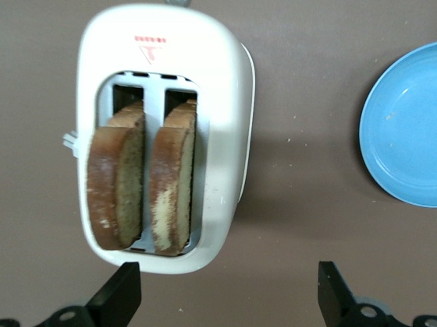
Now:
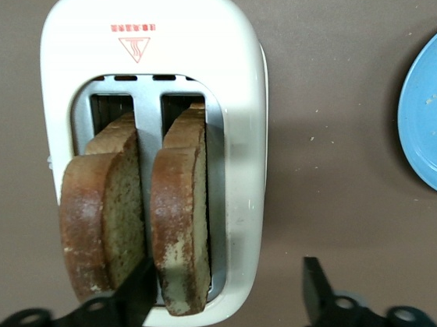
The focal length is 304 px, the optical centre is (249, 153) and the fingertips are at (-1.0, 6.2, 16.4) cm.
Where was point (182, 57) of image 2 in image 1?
[183, 63]
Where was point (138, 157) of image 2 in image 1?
[143, 135]
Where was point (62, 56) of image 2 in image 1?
[97, 54]
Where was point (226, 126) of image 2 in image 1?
[211, 118]
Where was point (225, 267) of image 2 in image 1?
[201, 226]
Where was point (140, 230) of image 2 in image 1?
[139, 190]
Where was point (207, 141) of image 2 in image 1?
[196, 128]
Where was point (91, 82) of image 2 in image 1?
[115, 75]
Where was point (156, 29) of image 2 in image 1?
[166, 41]
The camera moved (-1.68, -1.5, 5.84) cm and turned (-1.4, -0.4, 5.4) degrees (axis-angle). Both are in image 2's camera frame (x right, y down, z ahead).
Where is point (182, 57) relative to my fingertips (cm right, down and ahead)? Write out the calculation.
Match in image 1: (183, 63)
Lens distortion: small
Without the rotation = (183, 63) rotated by (1.4, 0.4, -5.4) degrees = (176, 62)
Parallax in x = 176 − 182 = -6 px, too small to triangulate
Estimated depth ≈ 16.0 cm
Right of the camera = (x − centre x) × depth ÷ focal length = (182 − 249) × 16.0 ÷ 304 = -3.5 cm
Down from the camera = (y − centre y) × depth ÷ focal length = (57 − 153) × 16.0 ÷ 304 = -5.1 cm
From the fingertips = (right, down, depth) − fingertips = (-3.5, -5.1, 16.0) − (-1.0, 6.2, 16.4) = (-2.5, -11.3, -0.4) cm
Between the fingers? no
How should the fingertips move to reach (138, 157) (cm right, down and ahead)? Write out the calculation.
Match in image 1: (143, 135)
Lens distortion: small, but there's too little parallax to triangulate reliably
Estimated depth ≈ 17.8 cm
Right of the camera = (x − centre x) × depth ÷ focal length = (138 − 249) × 17.8 ÷ 304 = -6.5 cm
Down from the camera = (y − centre y) × depth ÷ focal length = (157 − 153) × 17.8 ÷ 304 = 0.2 cm
From the fingertips = (right, down, depth) − fingertips = (-6.5, 0.2, 17.8) − (-1.0, 6.2, 16.4) = (-5.5, -6.0, 1.4) cm
Between the fingers? no
